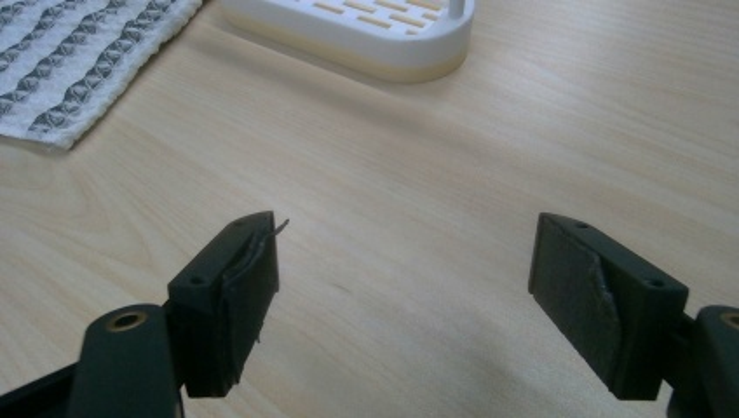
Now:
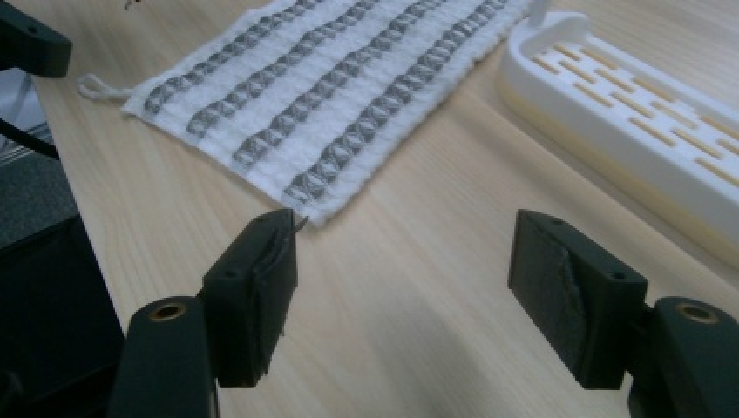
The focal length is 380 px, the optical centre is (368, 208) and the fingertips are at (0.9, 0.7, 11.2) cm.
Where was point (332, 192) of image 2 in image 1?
[73, 119]
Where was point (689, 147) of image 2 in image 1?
[401, 24]
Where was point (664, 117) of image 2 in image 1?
[384, 9]
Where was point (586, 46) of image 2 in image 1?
out of view
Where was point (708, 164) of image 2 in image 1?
[414, 32]
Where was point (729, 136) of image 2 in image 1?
[430, 10]
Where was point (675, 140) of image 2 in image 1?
[391, 22]
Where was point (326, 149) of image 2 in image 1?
[68, 91]
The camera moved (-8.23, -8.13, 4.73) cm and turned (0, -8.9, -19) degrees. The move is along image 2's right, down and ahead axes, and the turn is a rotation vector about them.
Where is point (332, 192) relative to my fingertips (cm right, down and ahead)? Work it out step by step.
Same point in image 1: (73, 119)
Lens distortion: small
Corrected for the turn = (73, 119) rotated by (0, 8.9, 19) degrees = (196, 53)
Shift in y = 53 - 192 = -139 px
Pixels from centre = 53 - 208 = -155 px
Depth = (focal length * move down - pixels from centre * move ahead) / shift = (380 * (-8.13) - (-155) * 4.73) / (-139) = (-3089.4 - (-733.15)) / (-139) = -2356.25 / (-139) = 17.0 cm
Right of the camera = (x - centre x) * depth / focal length = (332 - 368) * 17.0 / 380 = -1.6 cm
Down from the camera = (y - centre y) * depth / focal length = (192 - 208) * 17.0 / 380 = -0.7 cm
Offset = (right, down, depth) - fingertips = (-1.6, -0.7, 17.0) - (0.9, 0.7, 11.2) = (-2.5, -1.4, 5.8) cm
Between the fingers? no
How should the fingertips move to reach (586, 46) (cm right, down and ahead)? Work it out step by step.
Same point in image 1: out of view, so can't triangulate
Depth by eye: about 20.4 cm
Right of the camera = (x - centre x) * depth / focal length = (586 - 368) * 20.4 / 380 = 11.7 cm
Down from the camera = (y - centre y) * depth / focal length = (46 - 208) * 20.4 / 380 = -8.7 cm
Offset = (right, down, depth) - fingertips = (11.7, -8.7, 20.4) - (0.9, 0.7, 11.2) = (10.8, -9.4, 9.2) cm
Between the fingers? no
